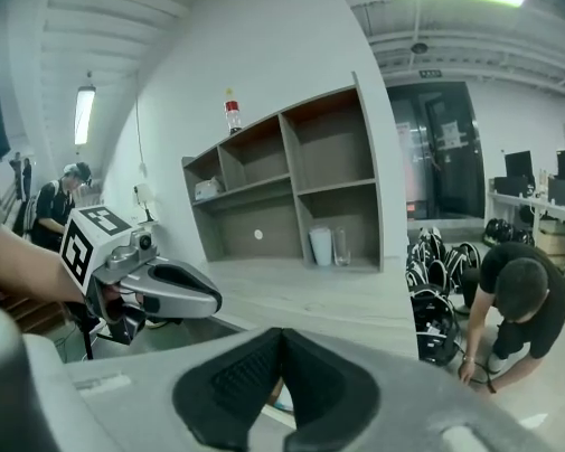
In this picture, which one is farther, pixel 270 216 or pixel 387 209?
pixel 270 216

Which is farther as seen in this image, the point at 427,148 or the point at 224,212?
the point at 427,148

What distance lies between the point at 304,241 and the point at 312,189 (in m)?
0.184

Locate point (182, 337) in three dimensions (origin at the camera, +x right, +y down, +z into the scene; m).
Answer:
(-0.654, 0.705, 0.861)

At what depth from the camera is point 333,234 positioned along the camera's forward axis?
0.596 metres

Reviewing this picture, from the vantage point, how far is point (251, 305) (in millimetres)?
431

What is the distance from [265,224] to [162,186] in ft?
3.547

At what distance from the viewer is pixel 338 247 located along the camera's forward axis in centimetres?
58.5

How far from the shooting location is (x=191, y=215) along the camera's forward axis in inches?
43.50

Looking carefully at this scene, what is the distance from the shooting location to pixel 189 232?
1.171 metres

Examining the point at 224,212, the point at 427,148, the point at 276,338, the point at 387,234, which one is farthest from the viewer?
the point at 427,148

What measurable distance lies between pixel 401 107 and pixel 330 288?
3.483 meters

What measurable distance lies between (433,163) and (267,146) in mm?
3137

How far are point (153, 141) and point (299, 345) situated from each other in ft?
5.899

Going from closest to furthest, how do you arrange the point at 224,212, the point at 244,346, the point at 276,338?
the point at 244,346 < the point at 276,338 < the point at 224,212

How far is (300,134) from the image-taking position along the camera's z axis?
627 millimetres

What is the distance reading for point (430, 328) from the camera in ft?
1.664

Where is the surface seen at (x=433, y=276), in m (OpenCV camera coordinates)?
(1.186, 0.370, 1.014)

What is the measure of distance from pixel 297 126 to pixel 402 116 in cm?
305.7

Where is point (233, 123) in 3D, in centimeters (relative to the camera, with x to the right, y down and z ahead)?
(-21.0, -44.3, 66.6)

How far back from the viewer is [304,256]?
23.95 inches

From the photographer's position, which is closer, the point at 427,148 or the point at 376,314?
the point at 376,314

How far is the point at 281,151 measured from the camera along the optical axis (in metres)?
0.679
